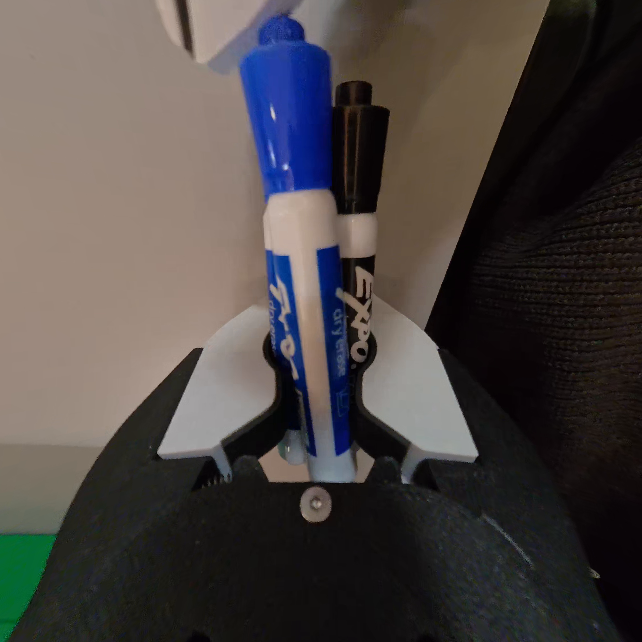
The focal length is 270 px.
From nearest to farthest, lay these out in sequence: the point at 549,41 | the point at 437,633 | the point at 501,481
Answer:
the point at 437,633 < the point at 501,481 < the point at 549,41

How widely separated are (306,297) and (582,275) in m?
0.154

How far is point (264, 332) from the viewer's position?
0.333 feet

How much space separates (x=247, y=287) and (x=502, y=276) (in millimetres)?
153

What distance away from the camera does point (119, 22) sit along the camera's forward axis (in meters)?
0.115

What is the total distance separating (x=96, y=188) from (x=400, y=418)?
17.3 centimetres

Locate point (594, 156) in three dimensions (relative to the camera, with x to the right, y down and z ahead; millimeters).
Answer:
(147, -88, 145)

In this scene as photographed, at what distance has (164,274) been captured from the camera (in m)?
0.149

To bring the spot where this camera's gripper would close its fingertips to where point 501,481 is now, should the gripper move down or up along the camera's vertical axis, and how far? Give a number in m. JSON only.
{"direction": "down", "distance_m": 0.043}

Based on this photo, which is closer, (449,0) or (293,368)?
(293,368)

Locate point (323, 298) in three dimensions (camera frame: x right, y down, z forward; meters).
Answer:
(0.001, -0.006, 0.067)

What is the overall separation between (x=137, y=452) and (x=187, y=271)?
11.0 centimetres

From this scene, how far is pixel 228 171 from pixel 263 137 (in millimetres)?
95

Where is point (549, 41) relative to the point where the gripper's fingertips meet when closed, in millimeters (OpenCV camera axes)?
(124, -141, 0)

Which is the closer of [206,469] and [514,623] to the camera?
[514,623]

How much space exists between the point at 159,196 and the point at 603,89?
0.796 feet

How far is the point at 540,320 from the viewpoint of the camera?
0.493ft

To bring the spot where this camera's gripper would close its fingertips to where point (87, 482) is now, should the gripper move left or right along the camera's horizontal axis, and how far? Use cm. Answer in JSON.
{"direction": "left", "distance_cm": 4.8}

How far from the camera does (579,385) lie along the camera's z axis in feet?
0.477

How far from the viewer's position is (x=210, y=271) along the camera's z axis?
0.493 feet

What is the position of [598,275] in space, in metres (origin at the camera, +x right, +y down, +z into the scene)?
(0.137, -0.022, 0.133)

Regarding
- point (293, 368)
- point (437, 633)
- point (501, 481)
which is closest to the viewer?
point (437, 633)

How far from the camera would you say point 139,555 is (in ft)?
0.143

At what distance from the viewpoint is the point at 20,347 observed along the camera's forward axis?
0.155m

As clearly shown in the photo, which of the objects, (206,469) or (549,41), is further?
(549,41)

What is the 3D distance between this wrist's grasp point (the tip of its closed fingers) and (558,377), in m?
0.140

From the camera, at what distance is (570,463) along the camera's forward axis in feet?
0.534
